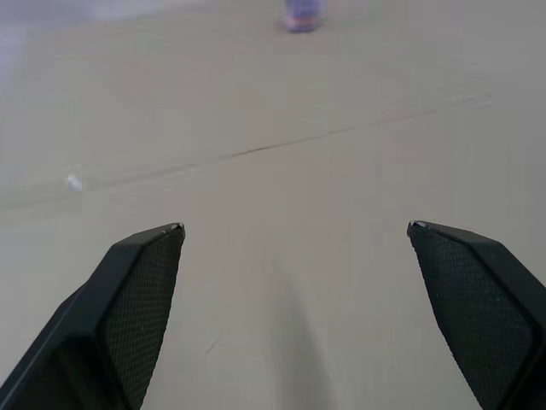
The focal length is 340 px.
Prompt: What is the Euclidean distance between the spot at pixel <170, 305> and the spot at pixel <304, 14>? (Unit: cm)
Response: 46.0 cm.

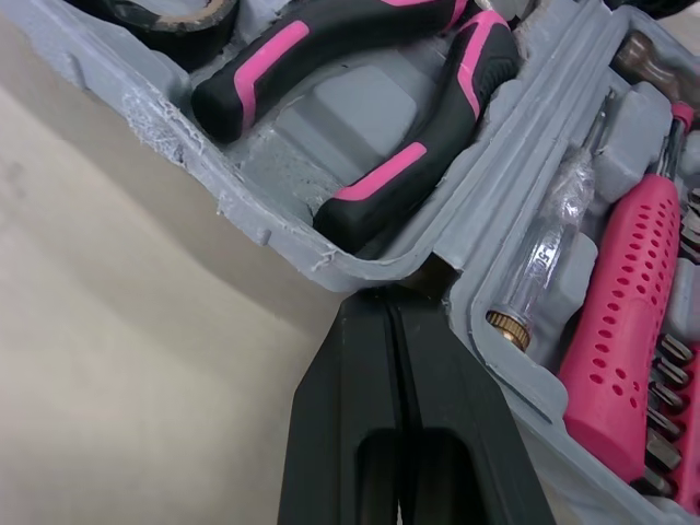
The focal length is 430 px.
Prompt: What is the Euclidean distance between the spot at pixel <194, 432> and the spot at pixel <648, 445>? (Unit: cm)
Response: 10.3 cm.

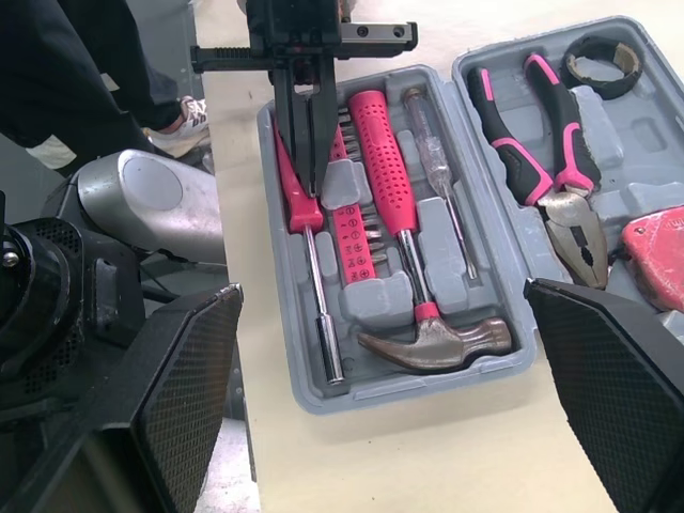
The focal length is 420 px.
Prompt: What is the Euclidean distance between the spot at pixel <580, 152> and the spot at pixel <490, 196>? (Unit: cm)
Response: 5.8 cm.

